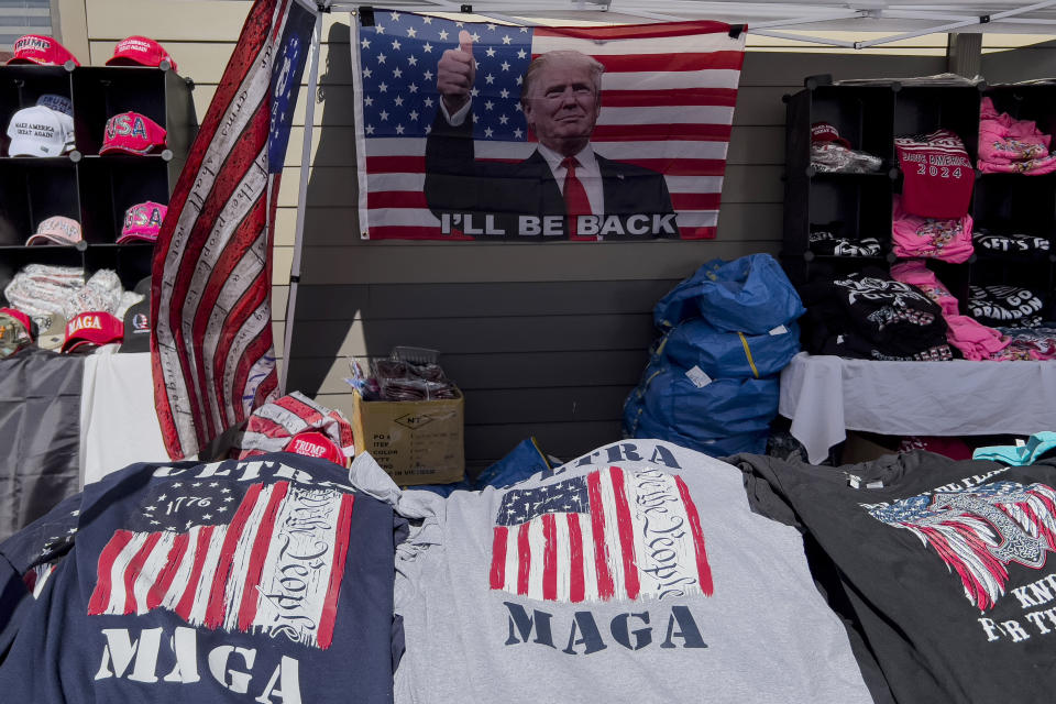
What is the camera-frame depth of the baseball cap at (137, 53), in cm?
322.3
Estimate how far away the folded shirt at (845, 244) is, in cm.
371.7
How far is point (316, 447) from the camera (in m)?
2.65
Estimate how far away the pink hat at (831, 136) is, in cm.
374.4
